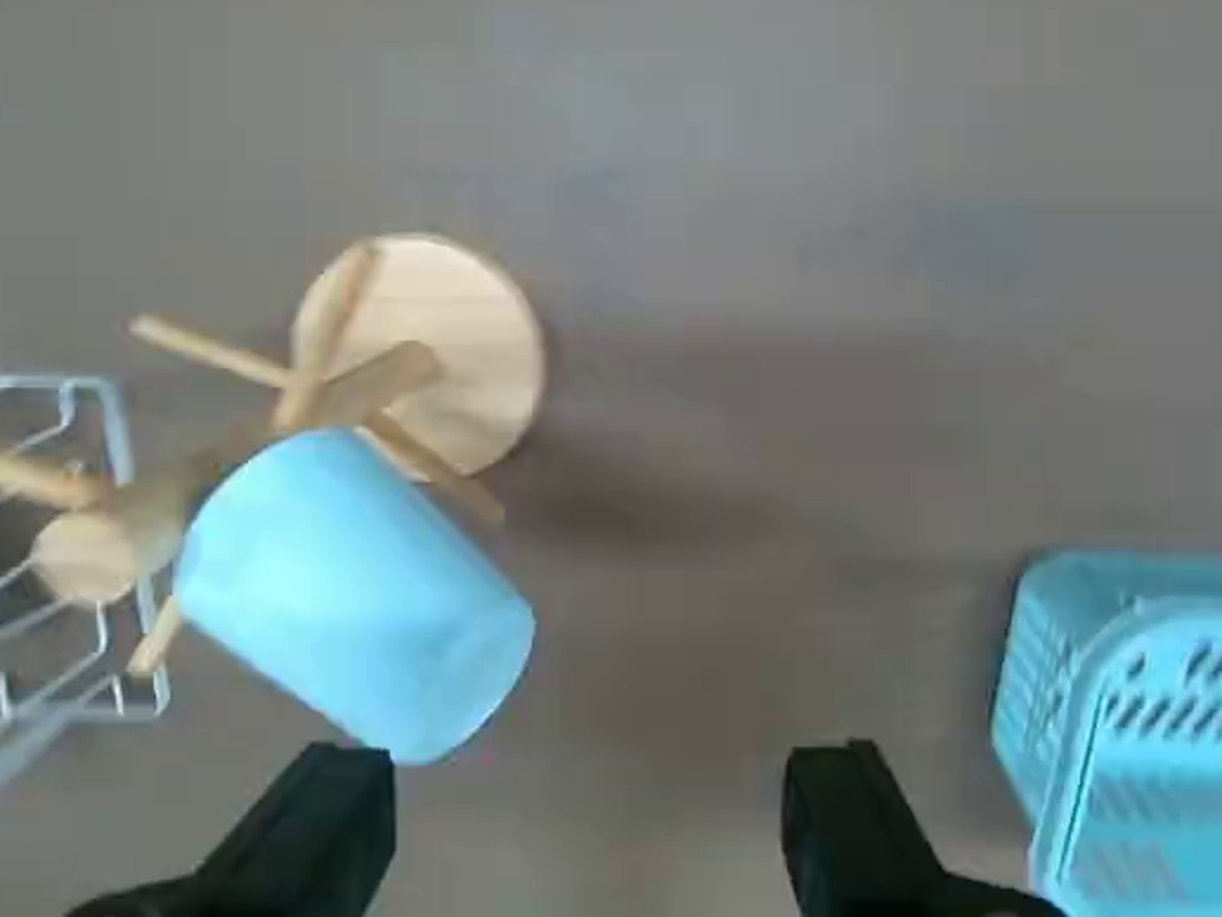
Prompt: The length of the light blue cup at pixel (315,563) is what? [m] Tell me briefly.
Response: It comes to about 0.100m.

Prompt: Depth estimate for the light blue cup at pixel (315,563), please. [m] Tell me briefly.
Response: It's roughly 0.252m from the lens.

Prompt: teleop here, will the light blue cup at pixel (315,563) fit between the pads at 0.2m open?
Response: Yep.

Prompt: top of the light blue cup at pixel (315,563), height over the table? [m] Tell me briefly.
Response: It reaches 0.330m.

